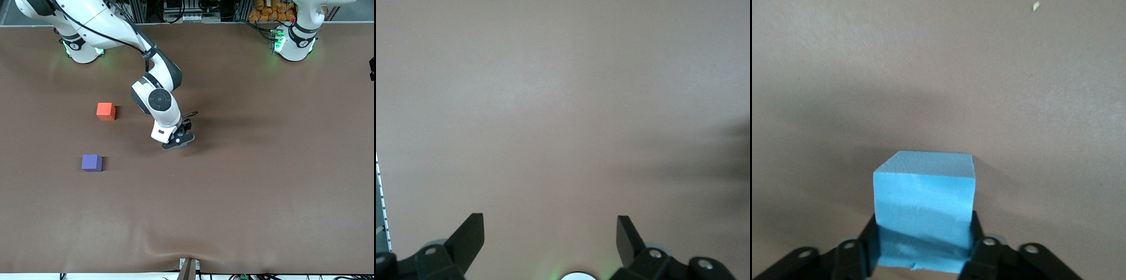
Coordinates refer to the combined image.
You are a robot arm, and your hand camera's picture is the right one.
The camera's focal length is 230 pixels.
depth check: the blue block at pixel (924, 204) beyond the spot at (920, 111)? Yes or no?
No
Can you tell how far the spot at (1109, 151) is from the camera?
The spot at (1109, 151) appears at a camera distance of 169 millimetres.
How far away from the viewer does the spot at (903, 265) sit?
Seen from the camera, the spot at (903, 265) lies at a depth of 140 millimetres.
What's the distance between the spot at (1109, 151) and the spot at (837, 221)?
The vector from the spot at (1109, 151) to the spot at (837, 221) has a length of 233 millimetres.
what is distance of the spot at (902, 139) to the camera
The distance from the camera to the spot at (902, 139) is 183 millimetres.
